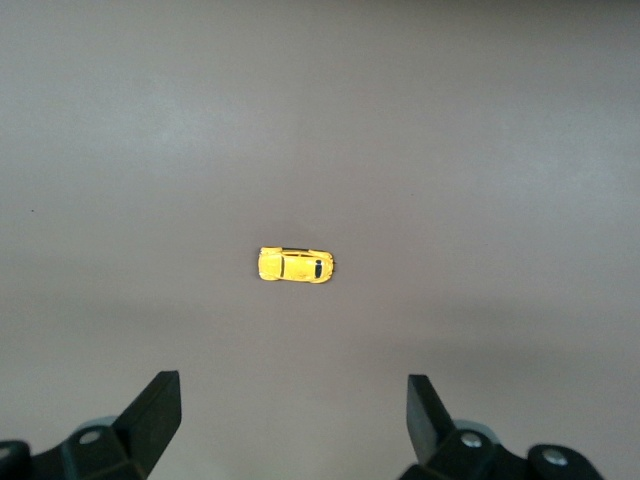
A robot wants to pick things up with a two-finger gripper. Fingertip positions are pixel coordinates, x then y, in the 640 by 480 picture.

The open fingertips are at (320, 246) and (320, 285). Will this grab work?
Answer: Yes

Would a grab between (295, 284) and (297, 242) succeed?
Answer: Yes

